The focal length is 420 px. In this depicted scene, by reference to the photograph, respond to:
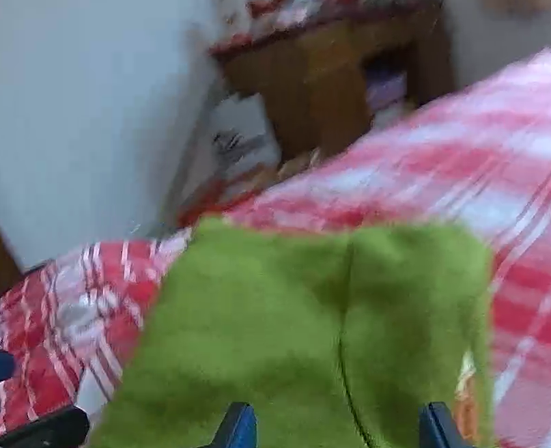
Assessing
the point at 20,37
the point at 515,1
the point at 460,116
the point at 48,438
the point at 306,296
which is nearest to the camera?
the point at 48,438

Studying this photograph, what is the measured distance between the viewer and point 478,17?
75.11 inches

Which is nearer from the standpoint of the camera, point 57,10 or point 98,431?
point 98,431

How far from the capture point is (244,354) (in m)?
0.202

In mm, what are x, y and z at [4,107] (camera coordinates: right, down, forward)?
(-1065, -504, 1356)

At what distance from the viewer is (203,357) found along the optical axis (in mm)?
208

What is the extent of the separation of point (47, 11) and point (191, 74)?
2.462 ft

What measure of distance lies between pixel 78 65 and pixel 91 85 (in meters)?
0.110

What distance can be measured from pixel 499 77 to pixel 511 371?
738 mm

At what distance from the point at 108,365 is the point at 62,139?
1526 mm

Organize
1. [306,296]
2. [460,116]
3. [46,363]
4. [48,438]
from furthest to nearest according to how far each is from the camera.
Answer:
[460,116] > [46,363] > [306,296] > [48,438]

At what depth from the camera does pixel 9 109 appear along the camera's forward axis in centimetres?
137.4

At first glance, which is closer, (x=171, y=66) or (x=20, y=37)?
(x=20, y=37)

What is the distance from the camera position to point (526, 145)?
0.386 meters

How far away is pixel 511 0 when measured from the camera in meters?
1.638

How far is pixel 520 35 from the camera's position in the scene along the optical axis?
1.771 meters

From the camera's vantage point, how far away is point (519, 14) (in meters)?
1.720

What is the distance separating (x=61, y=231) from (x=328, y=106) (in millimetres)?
1196

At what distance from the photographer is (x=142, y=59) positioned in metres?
1.694

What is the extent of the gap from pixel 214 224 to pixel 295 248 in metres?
0.080

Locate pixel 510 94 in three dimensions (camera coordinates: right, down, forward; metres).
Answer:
(0.362, -0.225, 0.577)

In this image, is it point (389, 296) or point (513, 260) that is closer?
point (389, 296)

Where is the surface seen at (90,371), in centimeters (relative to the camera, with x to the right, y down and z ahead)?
(-14.7, 10.6, 28.8)
